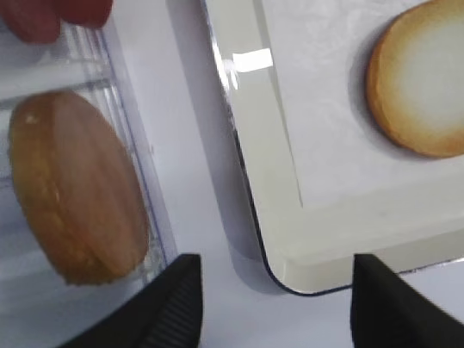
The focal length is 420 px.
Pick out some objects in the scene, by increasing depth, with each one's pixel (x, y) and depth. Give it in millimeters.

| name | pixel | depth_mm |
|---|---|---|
| round bread bun | [77, 185] | 174 |
| red object | [32, 21] | 195 |

